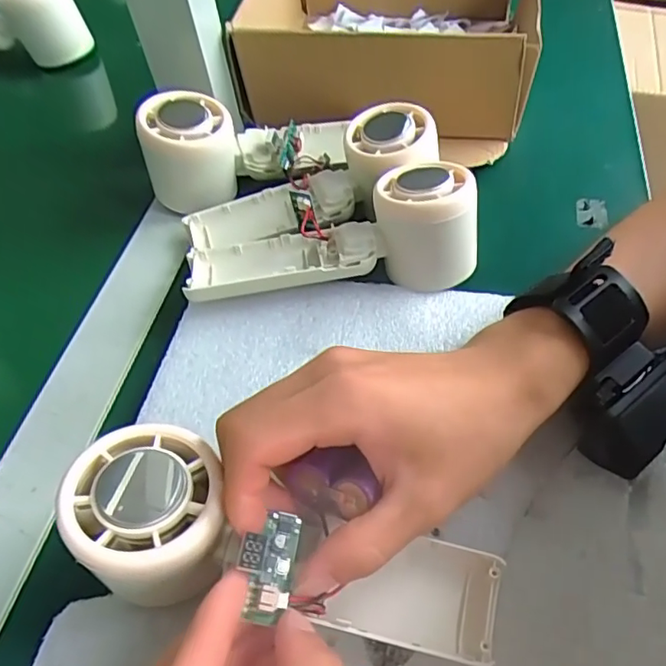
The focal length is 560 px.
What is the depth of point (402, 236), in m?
0.290
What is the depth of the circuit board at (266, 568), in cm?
19.4
